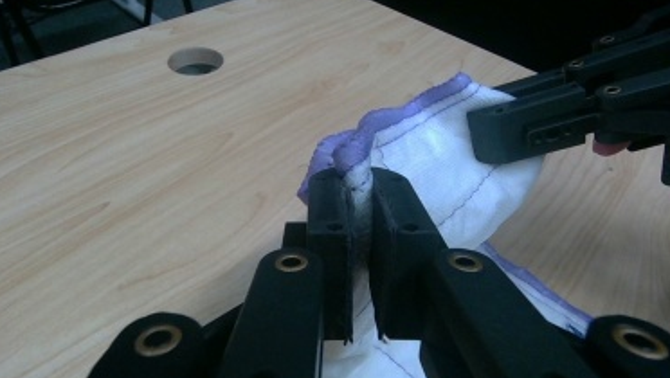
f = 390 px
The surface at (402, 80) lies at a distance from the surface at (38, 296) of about 318 millimeters.
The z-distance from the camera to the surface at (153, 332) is 59 millimeters.
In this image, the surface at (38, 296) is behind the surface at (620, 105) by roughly 55 millimeters.
